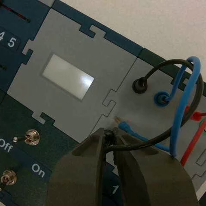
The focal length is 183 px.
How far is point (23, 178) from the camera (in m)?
0.197
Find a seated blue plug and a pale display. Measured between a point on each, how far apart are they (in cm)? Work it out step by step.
Seated blue plug: at (161, 99), depth ≈ 16.4 cm
Pale display: at (68, 77), depth ≈ 18.3 cm
Gap across the image ≈ 8.9 cm
Depth gap = 18.3 - 16.4 = 1.9 cm
Straight-line distance = sqrt(gap across the image^2 + depth gap^2) = sqrt(8.9^2 + 1.9^2) = 9.1 cm
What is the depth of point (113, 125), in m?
0.176
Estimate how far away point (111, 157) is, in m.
0.179
